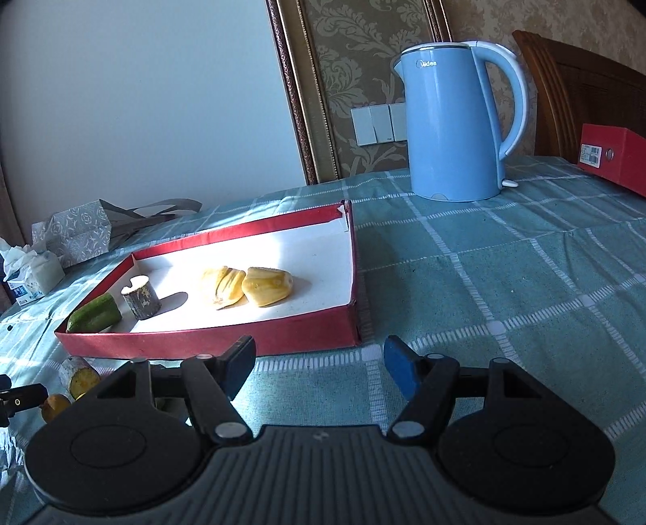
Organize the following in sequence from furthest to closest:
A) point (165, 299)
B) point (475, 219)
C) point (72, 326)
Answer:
point (475, 219) → point (165, 299) → point (72, 326)

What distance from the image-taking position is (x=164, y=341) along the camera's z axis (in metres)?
0.199

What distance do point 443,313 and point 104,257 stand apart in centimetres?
63.3

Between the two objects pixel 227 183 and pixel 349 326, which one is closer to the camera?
pixel 349 326

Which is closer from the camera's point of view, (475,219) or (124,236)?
(475,219)

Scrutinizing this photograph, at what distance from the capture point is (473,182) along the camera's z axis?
37.2 cm

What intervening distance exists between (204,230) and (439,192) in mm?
391

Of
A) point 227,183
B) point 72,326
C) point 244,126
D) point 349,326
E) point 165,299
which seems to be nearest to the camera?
point 349,326

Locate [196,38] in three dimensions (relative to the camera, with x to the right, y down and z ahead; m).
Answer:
(-0.317, -0.589, 0.557)

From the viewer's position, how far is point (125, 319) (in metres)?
0.278

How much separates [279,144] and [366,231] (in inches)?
17.38

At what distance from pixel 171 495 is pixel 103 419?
0.028 meters

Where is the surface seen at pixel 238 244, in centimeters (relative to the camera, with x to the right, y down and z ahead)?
(-10.0, -3.0, 35.9)

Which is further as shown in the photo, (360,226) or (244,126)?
(244,126)

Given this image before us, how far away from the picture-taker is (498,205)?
0.351 m

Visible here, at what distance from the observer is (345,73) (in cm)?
57.3

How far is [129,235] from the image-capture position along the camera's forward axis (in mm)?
593

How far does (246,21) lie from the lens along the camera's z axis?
0.534 metres

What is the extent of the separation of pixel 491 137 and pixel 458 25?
493mm

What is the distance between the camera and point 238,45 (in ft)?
1.860

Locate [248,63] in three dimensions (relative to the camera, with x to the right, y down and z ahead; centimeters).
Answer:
(-17.1, -49.1, 59.0)

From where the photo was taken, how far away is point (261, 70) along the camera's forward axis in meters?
0.596

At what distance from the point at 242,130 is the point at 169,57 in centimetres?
31.6
